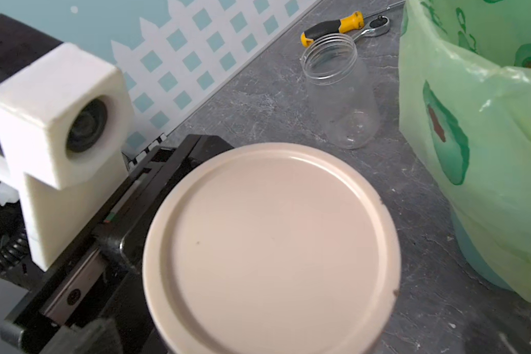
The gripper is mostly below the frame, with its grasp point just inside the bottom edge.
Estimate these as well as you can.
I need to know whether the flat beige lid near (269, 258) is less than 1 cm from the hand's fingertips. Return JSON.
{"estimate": false}

